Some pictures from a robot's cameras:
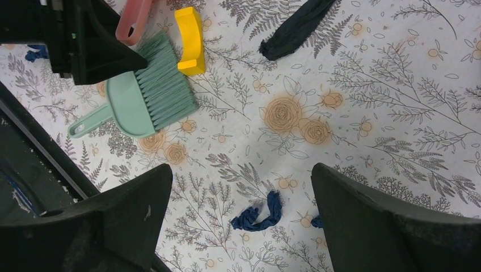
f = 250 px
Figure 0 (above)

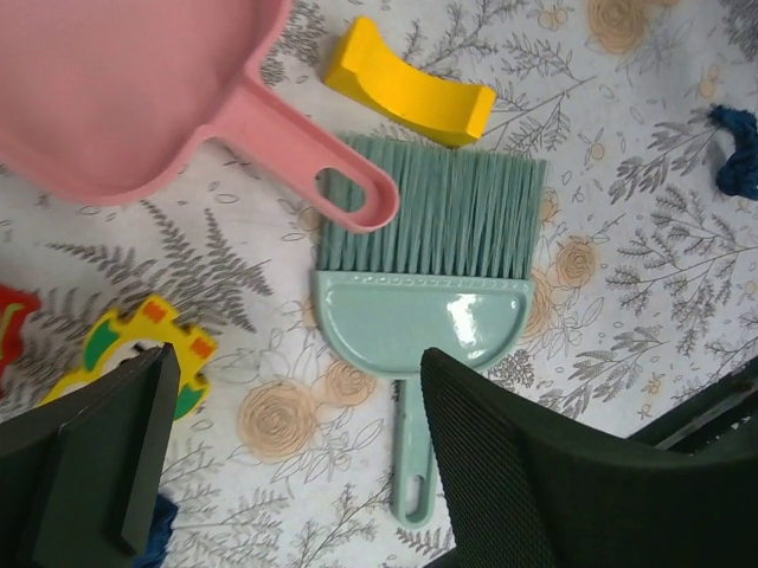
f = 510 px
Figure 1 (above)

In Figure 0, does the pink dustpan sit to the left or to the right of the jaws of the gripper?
left
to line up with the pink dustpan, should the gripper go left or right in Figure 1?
left
